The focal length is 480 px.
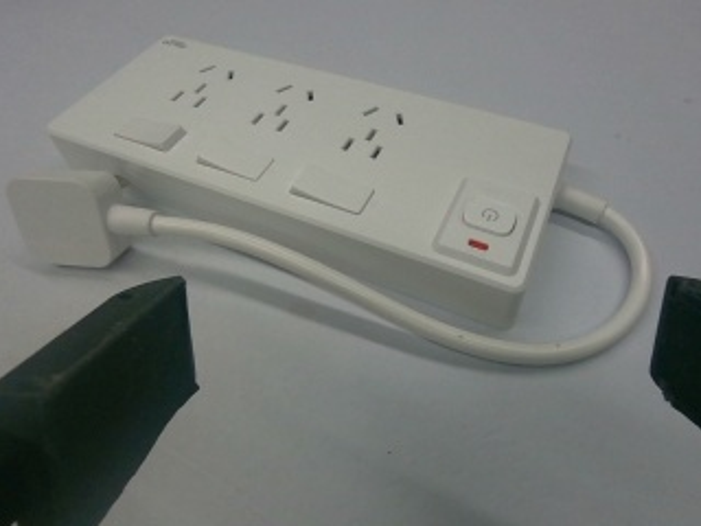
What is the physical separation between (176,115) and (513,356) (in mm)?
174

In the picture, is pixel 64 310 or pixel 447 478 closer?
pixel 447 478

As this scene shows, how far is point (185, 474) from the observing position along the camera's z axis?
149 mm

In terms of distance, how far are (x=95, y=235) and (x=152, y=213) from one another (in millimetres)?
23

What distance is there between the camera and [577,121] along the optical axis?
0.233 m

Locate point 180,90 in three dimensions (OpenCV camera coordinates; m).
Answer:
(-0.079, -0.081, 0.227)

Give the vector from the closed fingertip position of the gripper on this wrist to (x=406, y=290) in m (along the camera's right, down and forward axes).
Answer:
(0.006, 0.004, 0.065)

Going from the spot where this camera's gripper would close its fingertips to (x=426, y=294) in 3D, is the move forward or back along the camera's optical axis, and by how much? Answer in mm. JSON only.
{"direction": "forward", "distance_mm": 62}

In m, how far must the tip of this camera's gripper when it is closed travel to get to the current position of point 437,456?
0.065

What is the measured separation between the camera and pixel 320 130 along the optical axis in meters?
0.203

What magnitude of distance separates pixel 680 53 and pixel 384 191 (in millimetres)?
216

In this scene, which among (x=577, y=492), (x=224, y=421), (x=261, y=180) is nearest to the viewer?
(x=577, y=492)

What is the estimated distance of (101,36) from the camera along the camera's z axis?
1.018ft

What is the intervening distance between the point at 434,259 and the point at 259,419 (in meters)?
0.079

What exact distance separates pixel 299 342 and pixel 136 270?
76 millimetres

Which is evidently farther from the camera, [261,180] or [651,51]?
[651,51]

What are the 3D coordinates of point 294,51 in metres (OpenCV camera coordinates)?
(-0.033, -0.126, 0.285)

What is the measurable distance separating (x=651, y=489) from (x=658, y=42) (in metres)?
0.255

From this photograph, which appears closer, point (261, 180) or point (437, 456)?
point (437, 456)

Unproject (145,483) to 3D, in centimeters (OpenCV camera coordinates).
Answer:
(-6.2, 6.7, 14.9)

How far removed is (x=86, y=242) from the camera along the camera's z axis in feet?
0.612

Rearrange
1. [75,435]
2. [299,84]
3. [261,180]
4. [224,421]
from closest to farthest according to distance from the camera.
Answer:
[75,435]
[224,421]
[261,180]
[299,84]

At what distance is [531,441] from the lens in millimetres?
147

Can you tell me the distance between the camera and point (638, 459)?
14.1 cm

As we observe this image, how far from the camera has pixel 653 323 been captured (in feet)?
0.547

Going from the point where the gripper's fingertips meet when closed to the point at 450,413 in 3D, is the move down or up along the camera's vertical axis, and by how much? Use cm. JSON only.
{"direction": "down", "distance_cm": 4.3}

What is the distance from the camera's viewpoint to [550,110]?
23.9 cm
